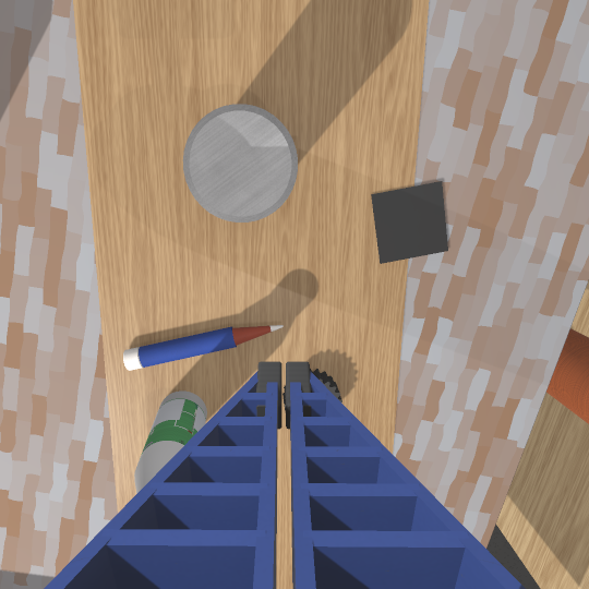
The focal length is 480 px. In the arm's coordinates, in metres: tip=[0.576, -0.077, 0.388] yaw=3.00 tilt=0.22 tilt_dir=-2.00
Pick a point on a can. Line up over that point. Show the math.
Can: pixel (240, 163)
Where the gripper would land: (260, 228)
Error right in the image ≈ -0.012 m
Error up in the image ≈ 0.052 m
Image right, in the arm's axes = (cos(yaw), sin(yaw)) = (cos(3.00), sin(3.00)) = (-0.990, 0.141)
Image up, in the arm's axes = (-sin(yaw), cos(yaw)) = (-0.141, -0.990)
Move = error right × image right + error up × image up = -0.012 × (-0.990, 0.141) + 0.052 × (-0.141, -0.990) = (0.005, -0.053) m
Target = tip + move = (0.576, -0.077) + (0.005, -0.053) = (0.581, -0.130) m
Length of the move = √(0.005² + (-0.053)²) = 0.053 m
Lined up already (within 0.02 m)? 0.053 ≥ 0.02, so no
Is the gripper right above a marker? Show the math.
Marker: pixel (192, 346)
Where the gripper would land: (260, 228)
Error right in the image ≈ -0.060 m
Error up in the image ≈ -0.097 m
Image right, in the arm's axes = (cos(yaw), sin(yaw)) = (cos(3.00), sin(3.00)) = (-0.990, 0.141)
Image up, in the arm's axes = (-sin(yaw), cos(yaw)) = (-0.141, -0.990)
Move = error right × image right + error up × image up = -0.060 × (-0.990, 0.141) + (-0.097) × (-0.141, -0.990) = (0.073, 0.088) m
Target = tip + move = (0.576, -0.077) + (0.073, 0.088) = (0.649, 0.011) m
Length of the move = √(0.073² + 0.088²) = 0.114 m
Lined up (within 0.02 m)? 0.114 ≥ 0.02, so no
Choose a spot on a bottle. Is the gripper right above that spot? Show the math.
Bottle: pixel (169, 433)
Where the gripper would land: (260, 228)
Error right in the image ≈ -0.074 m
Error up in the image ≈ -0.147 m
Image right, in the arm's axes = (cos(yaw), sin(yaw)) = (cos(3.00), sin(3.00)) = (-0.990, 0.141)
Image up, in the arm's axes = (-sin(yaw), cos(yaw)) = (-0.141, -0.990)
Move = error right × image right + error up × image up = -0.074 × (-0.990, 0.141) + (-0.147) × (-0.141, -0.990) = (0.094, 0.135) m
Target = tip + move = (0.576, -0.077) + (0.094, 0.135) = (0.670, 0.058) m
Length of the move = √(0.094² + 0.135²) = 0.165 m
Lined up (within 0.02 m)? 0.165 ≥ 0.02, so no
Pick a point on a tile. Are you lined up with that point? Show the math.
Tile: pixel (410, 221)
Where the gripper would land: (260, 228)
Error right in the image ≈ 0.127 m
Error up in the image ≈ 0.004 m
Image right, in the arm's axes = (cos(yaw), sin(yaw)) = (cos(3.00), sin(3.00)) = (-0.990, 0.141)
Image up, in the arm's axes = (-sin(yaw), cos(yaw)) = (-0.141, -0.990)
Move = error right × image right + error up × image up = 0.127 × (-0.990, 0.141) + 0.004 × (-0.141, -0.990) = (-0.126, 0.014) m
Target = tip + move = (0.576, -0.077) + (-0.126, 0.014) = (0.450, -0.063) m
Length of the move = √((-0.126)² + 0.014²) = 0.127 m
Lined up (within 0.02 m)? 0.127 ≥ 0.02, so no
